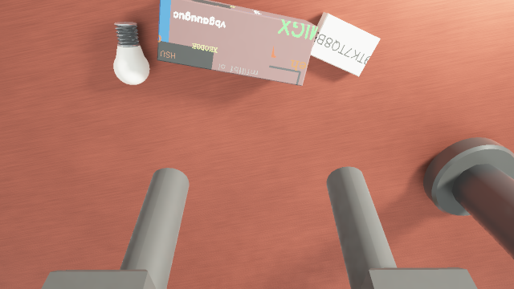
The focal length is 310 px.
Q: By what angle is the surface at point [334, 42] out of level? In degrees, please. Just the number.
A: 0
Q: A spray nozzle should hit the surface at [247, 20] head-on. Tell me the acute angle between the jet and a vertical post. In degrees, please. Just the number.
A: 0
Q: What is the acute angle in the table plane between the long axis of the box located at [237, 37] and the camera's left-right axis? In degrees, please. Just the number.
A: 11
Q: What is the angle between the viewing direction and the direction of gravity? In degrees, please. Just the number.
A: 27
